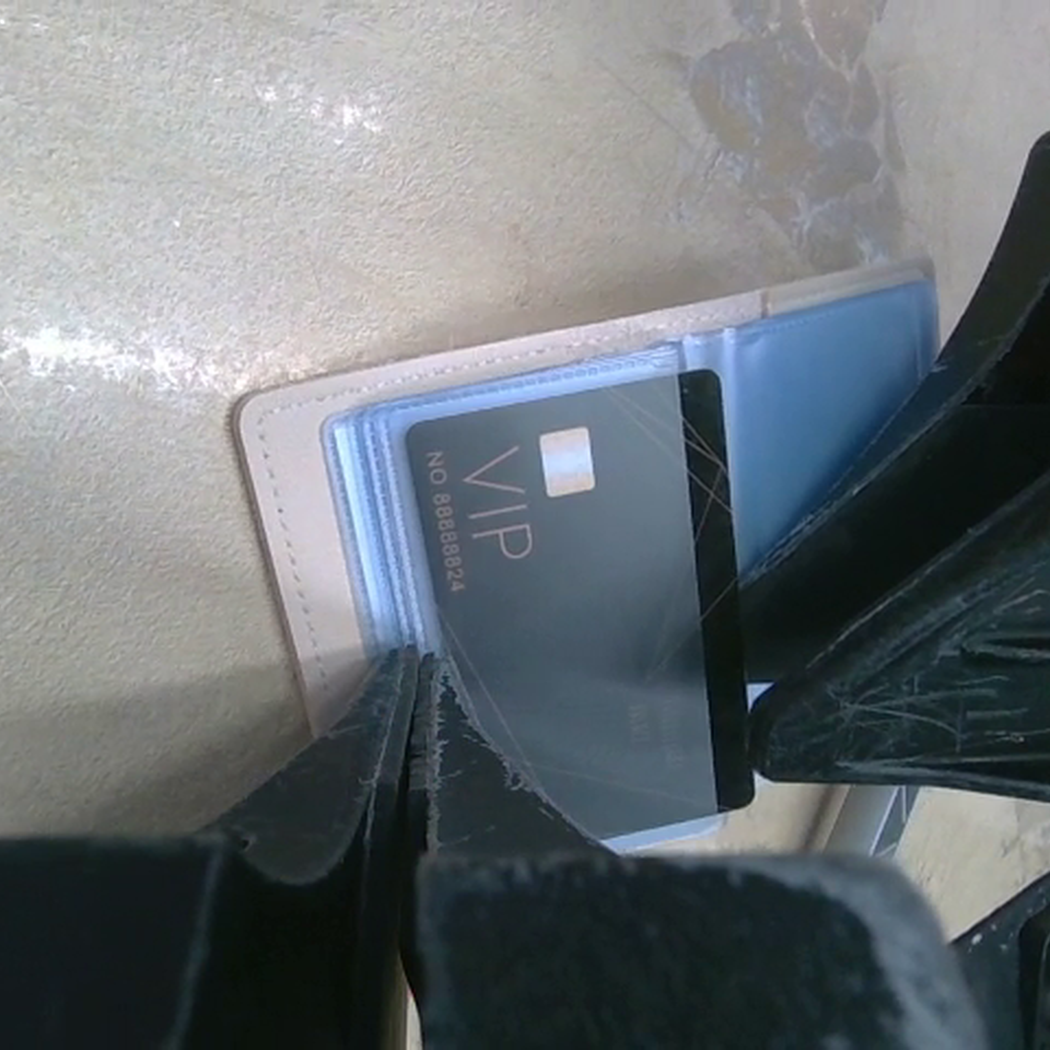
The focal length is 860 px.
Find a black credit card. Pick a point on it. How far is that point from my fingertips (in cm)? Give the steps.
Where the fingertips would meet: pixel (417, 673), depth ≈ 14.8 cm
Black credit card: pixel (574, 515), depth ≈ 14.5 cm
Forward = object depth − fingertip depth = 14.5 − 14.8 = -0.3 cm
Right of the fingertips ≈ 2.7 cm
Down from the fingertips ≈ -2.7 cm
Total distance = √(forward² + right² + down²) = √((-0.3)² + 2.7² + (-2.7)²) = 3.8 cm
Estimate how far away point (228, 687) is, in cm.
13.5
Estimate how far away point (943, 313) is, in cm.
26.6
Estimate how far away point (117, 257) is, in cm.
11.8
